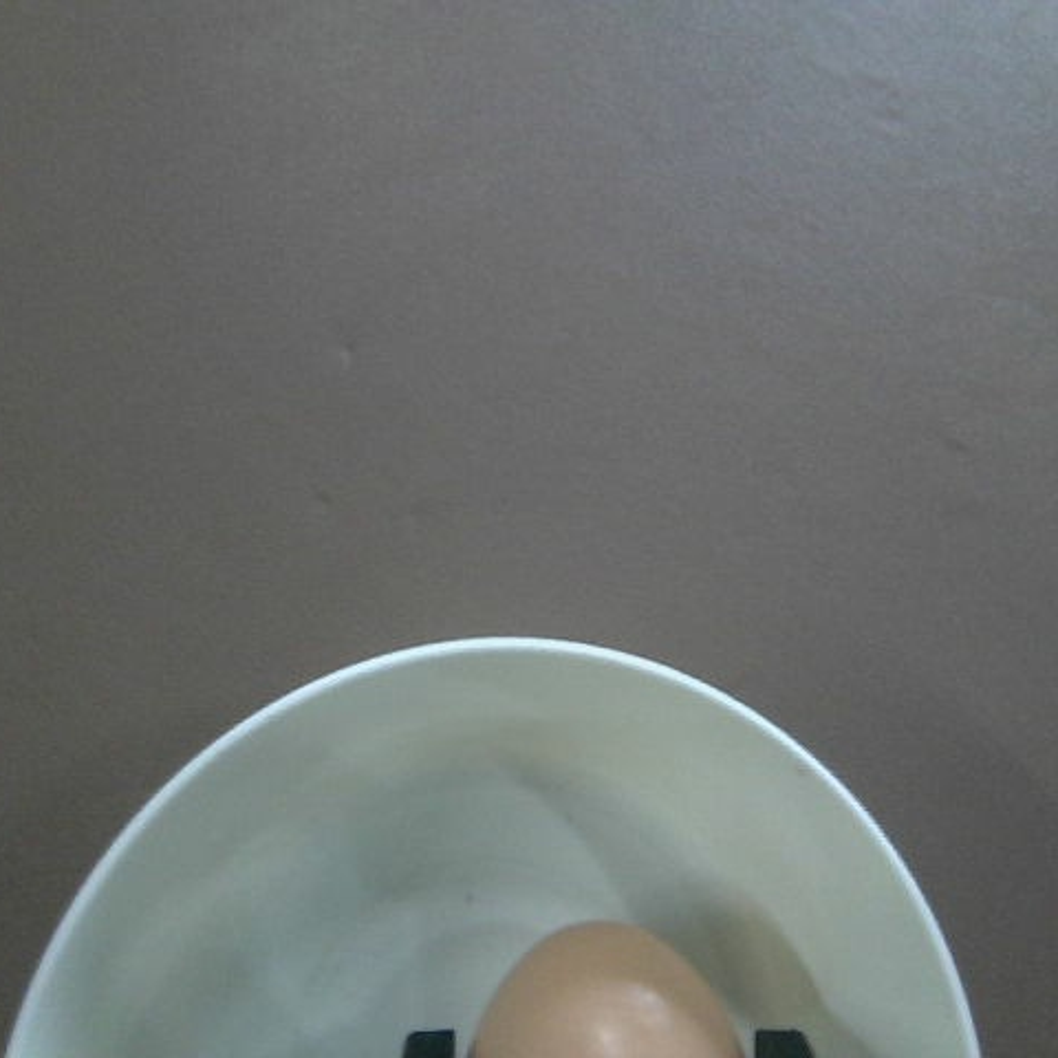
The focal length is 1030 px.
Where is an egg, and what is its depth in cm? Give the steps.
Position in the image: (600, 990)
Opposite edges: (499, 989), (710, 989)
Size in the image = 710 − 499 = 211 px
Real size ≈ 3.3 cm
Depth = focal length × real size / size in the image = 1030 × 3.3 / 211 = 16.1 cm
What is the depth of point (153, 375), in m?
0.190
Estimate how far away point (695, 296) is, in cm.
21.0
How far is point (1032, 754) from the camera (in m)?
0.196
